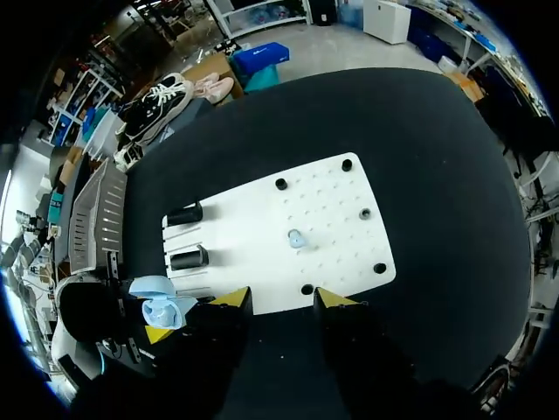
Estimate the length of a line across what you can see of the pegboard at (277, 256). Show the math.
Real size ≈ 15.9 cm
Endpoints: (255, 180), (293, 309)
Size in the image = sqrt((293 - 255)^2 + (309 - 180)^2) = 134 px
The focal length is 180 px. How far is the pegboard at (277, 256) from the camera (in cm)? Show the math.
Distance from the camera = focal length * real size / size in the image = 180 * 15.9 / 134 = 21.4 cm
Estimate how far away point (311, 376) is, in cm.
17.0
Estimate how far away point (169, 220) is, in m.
0.216
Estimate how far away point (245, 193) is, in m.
0.225
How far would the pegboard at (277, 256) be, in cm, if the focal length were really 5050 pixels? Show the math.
Distance from the camera = focal length * real size / size in the image = 5050 * 15.9 / 134 = 599.2 cm
